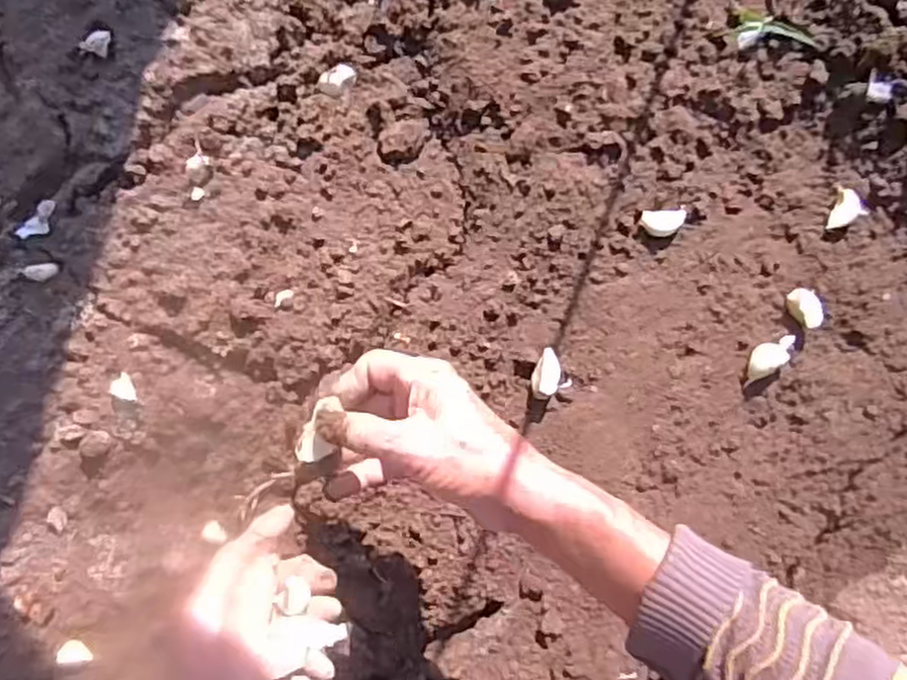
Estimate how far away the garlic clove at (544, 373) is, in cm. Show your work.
Opposite edges: (553, 348), (536, 398)
Real size: about 3.8 cm
Apparent size = sqrt((553 - 536)^2 + (398 - 348)^2) = 53 px
Focal length: about 750 px
Depth = focal length * real size / apparent size = 750 * 3.8 / 53 = 53.8 cm
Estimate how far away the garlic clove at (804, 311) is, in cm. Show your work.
Opposite edges: (804, 287), (805, 328)
Real size: about 3.1 cm
Apparent size = sqrt((805 - 804)^2 + (328 - 287)^2) = 41 px
Depth = focal length * real size / apparent size = 750 * 3.1 / 41 = 56.7 cm
